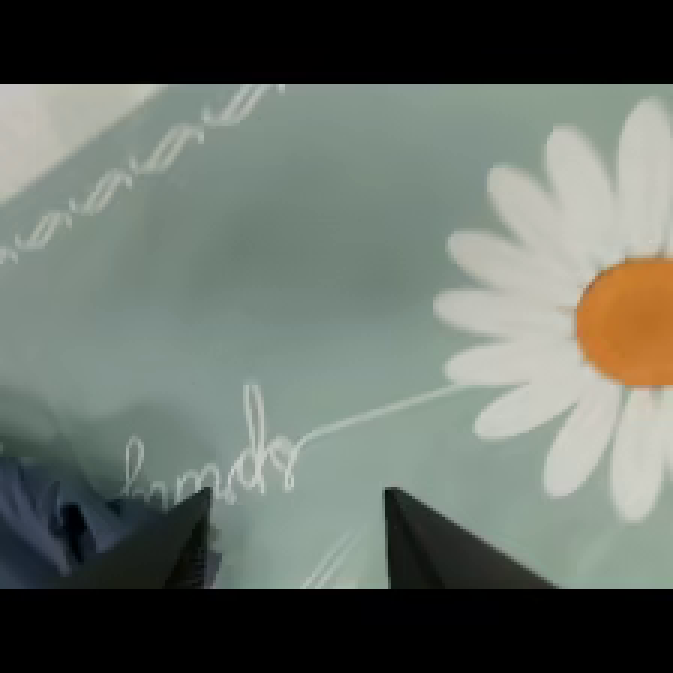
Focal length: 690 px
What distance is the spot at column 428, row 148 from the camera at? No need to be exact. -> 21 centimetres
Work out how far the spot at column 64, row 136 is from the camera's viewpoint. No need to be exact. -> 27 centimetres
camera distance: the spot at column 368, row 331 less than the spot at column 55, row 331? True or false? -> True
Which object lies further away from the lens, the spot at column 623, row 542 or the spot at column 19, row 494? -> The spot at column 19, row 494
Tell me the distance between the spot at column 623, row 542 and the spot at column 196, row 187. No need to be exact. -> 19 centimetres
